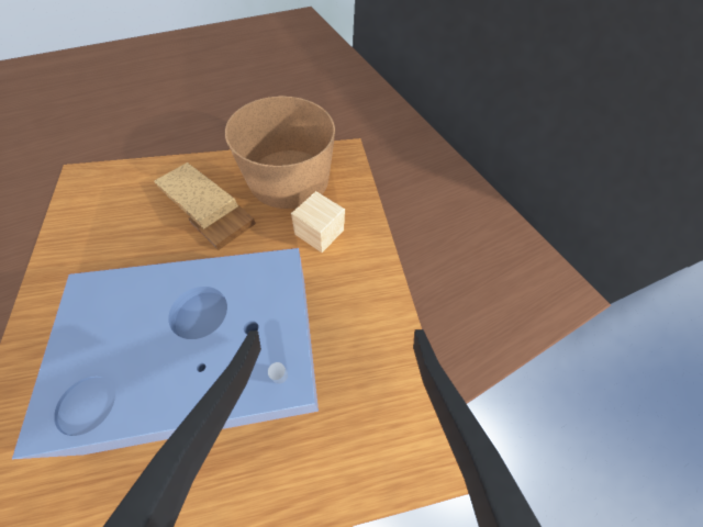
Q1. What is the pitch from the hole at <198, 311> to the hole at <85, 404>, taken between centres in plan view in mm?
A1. 89 mm.

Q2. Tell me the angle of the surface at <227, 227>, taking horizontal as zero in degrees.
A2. 1 degree.

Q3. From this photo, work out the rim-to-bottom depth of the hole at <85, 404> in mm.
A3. 3 mm.

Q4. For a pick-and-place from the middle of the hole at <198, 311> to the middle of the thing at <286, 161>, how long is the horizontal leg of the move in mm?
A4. 215 mm.

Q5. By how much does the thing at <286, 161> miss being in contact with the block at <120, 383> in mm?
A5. 93 mm.

